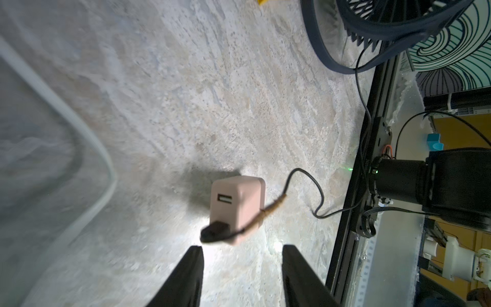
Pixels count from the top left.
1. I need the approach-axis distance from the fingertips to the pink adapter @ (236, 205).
2.9 centimetres
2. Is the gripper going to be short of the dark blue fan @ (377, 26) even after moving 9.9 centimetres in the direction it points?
yes
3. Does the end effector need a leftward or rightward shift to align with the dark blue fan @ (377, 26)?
right
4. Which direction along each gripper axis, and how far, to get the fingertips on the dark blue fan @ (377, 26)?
13.4 centimetres right; 11.8 centimetres up; 14.5 centimetres forward
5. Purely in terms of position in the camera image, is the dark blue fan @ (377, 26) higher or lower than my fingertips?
higher
